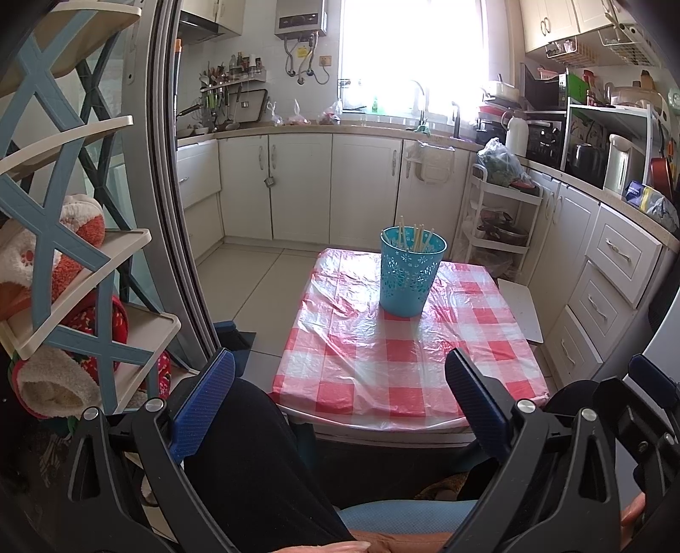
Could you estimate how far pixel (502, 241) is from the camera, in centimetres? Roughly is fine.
About 112 centimetres.

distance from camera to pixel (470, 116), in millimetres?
About 1487 millimetres.

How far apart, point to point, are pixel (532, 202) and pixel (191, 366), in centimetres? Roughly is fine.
About 151 centimetres.

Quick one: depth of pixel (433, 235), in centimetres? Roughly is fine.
About 53 centimetres.

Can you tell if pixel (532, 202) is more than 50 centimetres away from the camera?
Yes.

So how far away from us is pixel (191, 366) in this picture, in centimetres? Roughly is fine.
About 57 centimetres.

